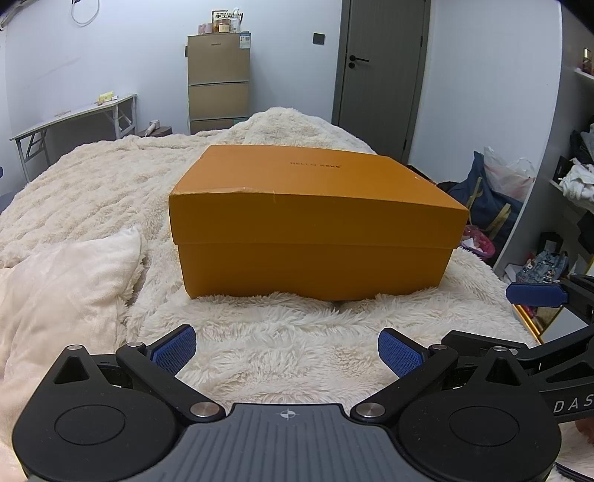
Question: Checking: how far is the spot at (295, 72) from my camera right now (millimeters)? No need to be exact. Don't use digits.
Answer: One thousand seven hundred eleven millimetres.

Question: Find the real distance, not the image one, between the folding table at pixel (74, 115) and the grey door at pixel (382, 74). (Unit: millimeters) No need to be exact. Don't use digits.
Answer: Two thousand three hundred millimetres.

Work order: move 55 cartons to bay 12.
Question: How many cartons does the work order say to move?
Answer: 55 cartons

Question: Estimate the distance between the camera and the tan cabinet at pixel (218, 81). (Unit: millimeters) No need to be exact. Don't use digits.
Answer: One thousand three hundred sixty-five millimetres.

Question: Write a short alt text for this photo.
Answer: An open black gripper faces an orange box resting on a fluffy cream bed covering.

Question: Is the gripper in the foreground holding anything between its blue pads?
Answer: No, its jaws are open and there is nothing between the blue pads.

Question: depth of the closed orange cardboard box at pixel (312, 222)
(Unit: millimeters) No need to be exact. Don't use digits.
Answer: Two hundred thirty-one millimetres.

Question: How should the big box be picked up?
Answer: Support it from both sides, keeping it level.

